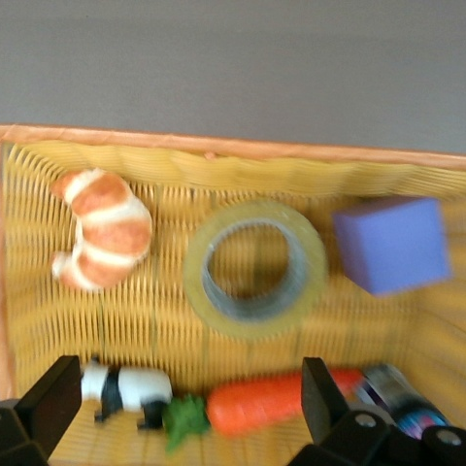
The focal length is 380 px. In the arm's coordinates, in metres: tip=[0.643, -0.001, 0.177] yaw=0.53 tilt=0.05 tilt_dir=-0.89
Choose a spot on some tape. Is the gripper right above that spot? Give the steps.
Tape: at (260, 316)
Spot straight below the gripper: (200, 294)
Gap right in the image ≈ 0.048 m
Gap up in the image ≈ -0.022 m
Image right, in the arm's axes = (cos(yaw), sin(yaw)) = (cos(0.53), sin(0.53)) = (0.863, 0.506)
Image up, in the arm's axes = (-sin(yaw), cos(yaw)) = (-0.506, 0.863)
Move = gap right · image right + gap up · image up = 0.048 · (0.863, 0.506) + (-0.022) · (-0.506, 0.863) = (0.053, 0.005) m
Goal = tip + move = (0.643, -0.001) + (0.053, 0.005) = (0.696, 0.004) m
Length of the move = √(0.053² + 0.005²) = 0.053 m
Lined up (within 0.02 m)? 0.053 ≥ 0.02, so no
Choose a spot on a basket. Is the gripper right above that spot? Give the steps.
Basket: at (448, 332)
Spot straight below the gripper: (200, 294)
Gap right in the image ≈ 0.214 m
Gap up in the image ≈ -0.046 m
Image right, in the arm's axes = (cos(yaw), sin(yaw)) = (cos(0.53), sin(0.53)) = (0.863, 0.506)
Image up, in the arm's axes = (-sin(yaw), cos(yaw)) = (-0.506, 0.863)
Move = gap right · image right + gap up · image up = 0.214 · (0.863, 0.506) + (-0.046) · (-0.506, 0.863) = (0.208, 0.069) m
Goal = tip + move = (0.643, -0.001) + (0.208, 0.069) = (0.851, 0.068) m
Length of the move = √(0.208² + 0.069²) = 0.219 m
Lined up (within 0.02 m)? 0.219 ≥ 0.02, so no
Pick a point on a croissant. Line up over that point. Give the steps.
Croissant: at (113, 220)
Spot straight below the gripper: (200, 294)
Gap right in the image ≈ -0.064 m
Gap up in the image ≈ 0.059 m
Image right, in the arm's axes = (cos(yaw), sin(yaw)) = (cos(0.53), sin(0.53)) = (0.863, 0.506)
Image up, in the arm's axes = (-sin(yaw), cos(yaw)) = (-0.506, 0.863)
Move = gap right · image right + gap up · image up = -0.064 · (0.863, 0.506) + 0.059 · (-0.506, 0.863) = (-0.085, 0.019) m
Goal = tip + move = (0.643, -0.001) + (-0.085, 0.019) = (0.558, 0.018) m
Length of the move = √((-0.085)² + 0.019²) = 0.087 m
Lined up to begin with (within 0.02 m)? 0.087 ≥ 0.02, so no
